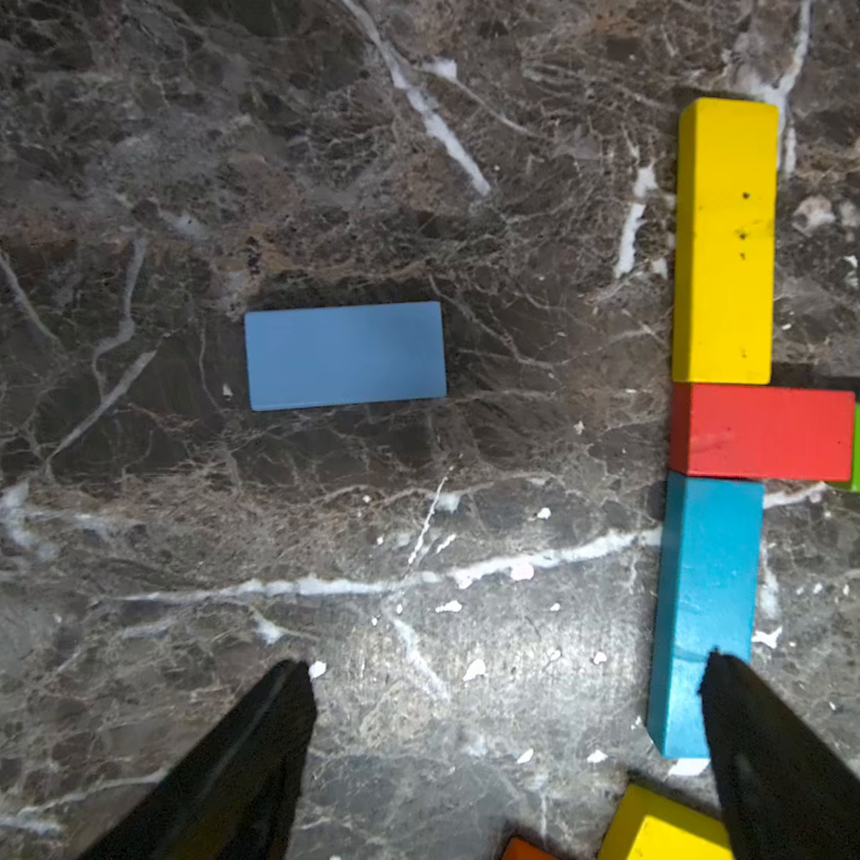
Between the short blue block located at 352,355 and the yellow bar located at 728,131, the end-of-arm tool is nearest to the short blue block.
